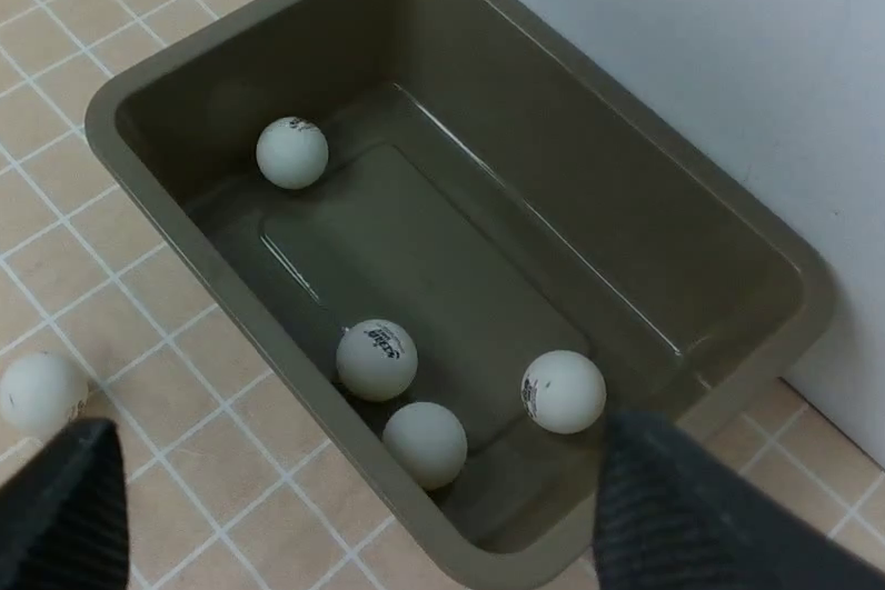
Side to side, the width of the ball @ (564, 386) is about 3.9 centimeters.
